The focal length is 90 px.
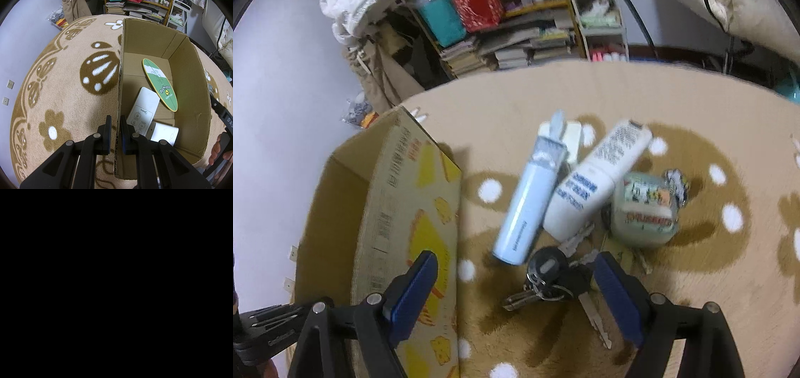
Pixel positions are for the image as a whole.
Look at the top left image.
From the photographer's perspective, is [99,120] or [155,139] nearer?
[155,139]

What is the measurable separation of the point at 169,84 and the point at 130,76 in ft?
0.320

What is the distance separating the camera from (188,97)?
0.440 ft

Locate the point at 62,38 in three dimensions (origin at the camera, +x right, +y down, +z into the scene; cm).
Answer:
(-23.3, -24.7, 28.5)

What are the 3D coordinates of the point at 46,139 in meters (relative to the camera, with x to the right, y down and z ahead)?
(-0.184, 0.121, 0.167)

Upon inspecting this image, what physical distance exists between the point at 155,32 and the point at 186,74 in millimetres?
108

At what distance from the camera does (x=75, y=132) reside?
17.5 centimetres

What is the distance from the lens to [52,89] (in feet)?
0.679

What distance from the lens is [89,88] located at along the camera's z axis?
0.658 feet

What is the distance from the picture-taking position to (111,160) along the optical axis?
6.14 inches

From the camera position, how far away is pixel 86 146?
0.063 m

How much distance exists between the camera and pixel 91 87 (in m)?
0.201

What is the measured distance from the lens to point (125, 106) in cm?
18.4

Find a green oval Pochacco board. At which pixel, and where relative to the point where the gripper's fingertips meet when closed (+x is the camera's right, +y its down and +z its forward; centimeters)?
(160, 84), offset (10.2, -5.9, 5.4)

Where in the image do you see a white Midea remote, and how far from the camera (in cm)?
(144, 110), 17.1 cm

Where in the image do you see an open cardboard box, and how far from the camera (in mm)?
[190, 81], 128 mm

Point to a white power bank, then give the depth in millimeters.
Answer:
(164, 134), 144 millimeters

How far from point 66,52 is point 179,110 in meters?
0.364

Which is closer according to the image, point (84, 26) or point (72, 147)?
point (72, 147)

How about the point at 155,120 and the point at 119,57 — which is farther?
the point at 119,57

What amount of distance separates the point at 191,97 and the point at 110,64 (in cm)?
19.9
